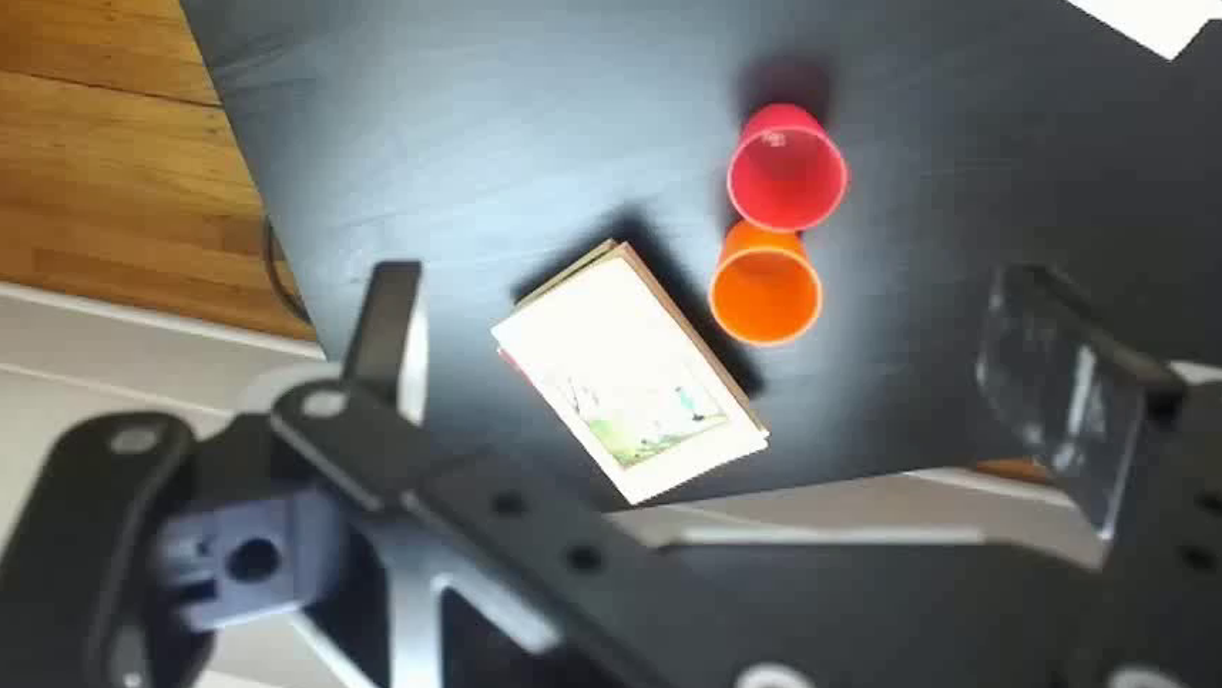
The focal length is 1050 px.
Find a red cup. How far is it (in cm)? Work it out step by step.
Position in the image: (786, 170)
Edge pixels: (736, 148), (844, 193)
Span in pixels = √((844 − 736)² + (193 − 148)²) = 117 px
Actual span ≈ 8.5 cm
Distance from the camera = focal length × actual span ÷ span in pixels = 1050 × 8.5 ÷ 117 = 76.3 cm
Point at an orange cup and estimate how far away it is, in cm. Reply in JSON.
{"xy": [766, 292], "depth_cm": 76.9}
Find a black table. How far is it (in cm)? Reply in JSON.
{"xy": [442, 107], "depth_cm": 81.7}
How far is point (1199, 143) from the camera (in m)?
0.715
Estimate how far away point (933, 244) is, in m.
0.780
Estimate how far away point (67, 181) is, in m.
1.548
